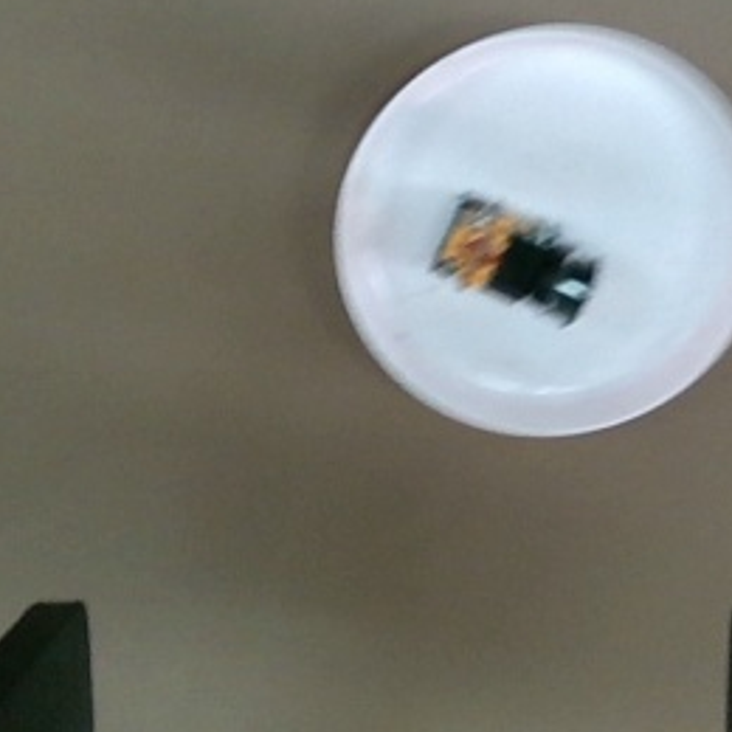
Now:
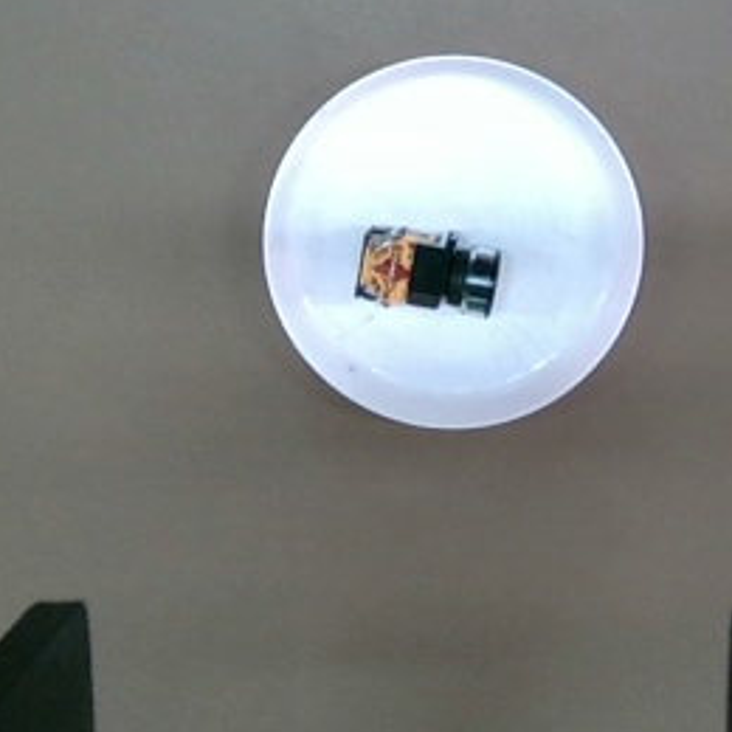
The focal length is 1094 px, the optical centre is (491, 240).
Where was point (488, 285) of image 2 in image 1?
[580, 293]
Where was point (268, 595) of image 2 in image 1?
[251, 544]
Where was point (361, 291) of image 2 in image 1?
[439, 265]
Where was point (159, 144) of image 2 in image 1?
[252, 42]
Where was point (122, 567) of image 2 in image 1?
[101, 480]
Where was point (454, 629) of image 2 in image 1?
[437, 620]
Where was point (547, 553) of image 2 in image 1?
[554, 568]
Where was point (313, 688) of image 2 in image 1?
[274, 645]
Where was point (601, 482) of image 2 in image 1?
[631, 512]
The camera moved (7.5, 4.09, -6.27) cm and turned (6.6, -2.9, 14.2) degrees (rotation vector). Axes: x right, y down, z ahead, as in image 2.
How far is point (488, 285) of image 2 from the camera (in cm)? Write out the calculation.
In image 1: (580, 293)
Lens distortion: small
With the camera's turn undone = (580, 293) rotated by (-6.6, 2.9, -14.2) degrees = (663, 389)
Shift in x = 663 - 488 = 175 px
Pixels from centre = 663 - 491 = 172 px
Depth = (focal length * move right - pixels from centre * move ahead) / shift = (1094 * 7.5 - 172 * (-6.27)) / 175 = (8205 - (-1078.44)) / 175 = 9283.44 / 175 = 53.0 cm
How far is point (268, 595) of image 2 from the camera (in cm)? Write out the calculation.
In image 1: (251, 544)
Lens distortion: small
With the camera's turn undone = (251, 544) rotated by (-6.6, 2.9, -14.2) degrees = (399, 726)
Shift in x = 399 - 268 = 131 px
Pixels from centre = 399 - 491 = -92 px
Depth = (focal length * move right - pixels from centre * move ahead) / shift = (1094 * 7.5 - (-92) * (-6.27)) / 131 = (8205 - 576.84) / 131 = 7628.16 / 131 = 58.2 cm
